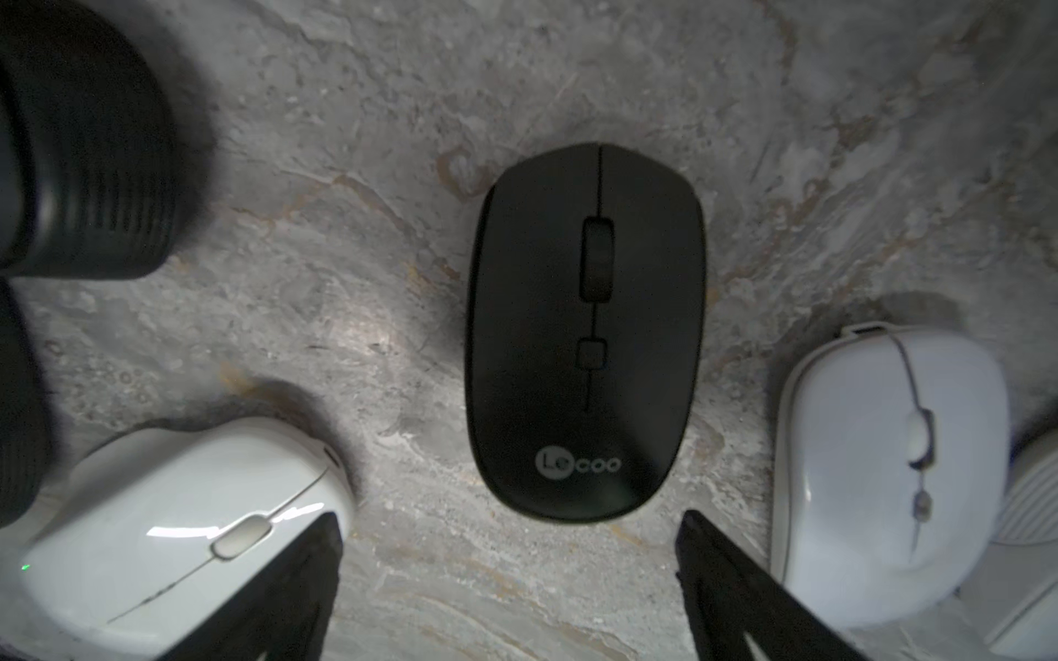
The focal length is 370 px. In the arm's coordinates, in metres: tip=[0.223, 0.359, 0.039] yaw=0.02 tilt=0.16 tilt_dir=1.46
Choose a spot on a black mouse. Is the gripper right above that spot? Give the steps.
Black mouse: pixel (586, 308)
Going straight down, the gripper lands at: (513, 452)
Gap right in the picture ≈ 0.016 m
Gap up in the picture ≈ 0.056 m
Picture right, in the arm's axes = (cos(yaw), sin(yaw)) = (cos(0.02), sin(0.02)) = (1.000, 0.020)
Picture up, in the arm's axes = (-sin(yaw), cos(yaw)) = (-0.020, 1.000)
Move = gap right * picture right + gap up * picture up = 0.016 * (1.000, 0.020) + 0.056 * (-0.020, 1.000) = (0.015, 0.056) m
Goal = tip + move = (0.223, 0.359) + (0.015, 0.056) = (0.238, 0.415) m
Length of the move = sqrt(0.015^2 + 0.056^2) = 0.058 m
Lined up (within 0.02 m)? 0.058 >= 0.02, so no
